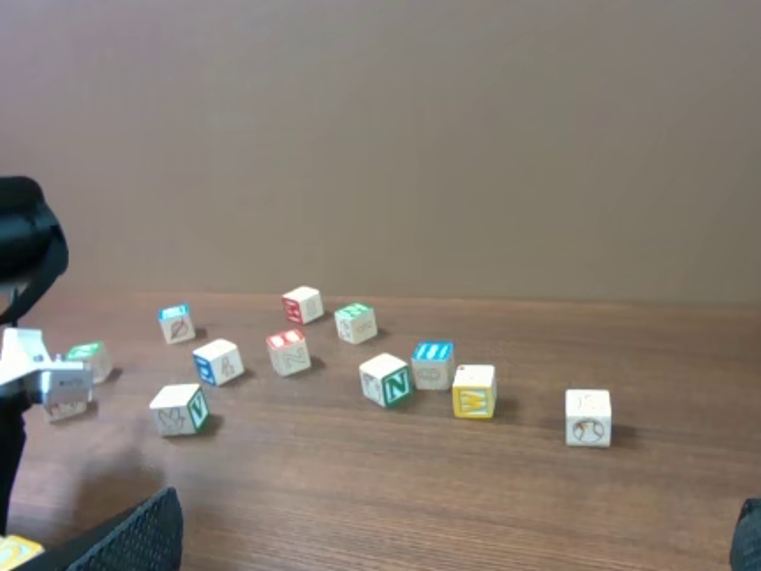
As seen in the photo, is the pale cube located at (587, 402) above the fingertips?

Yes

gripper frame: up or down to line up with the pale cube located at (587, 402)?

Down

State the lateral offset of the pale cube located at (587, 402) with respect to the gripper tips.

Right by 8.8 centimetres

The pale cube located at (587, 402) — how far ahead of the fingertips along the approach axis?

26.6 centimetres

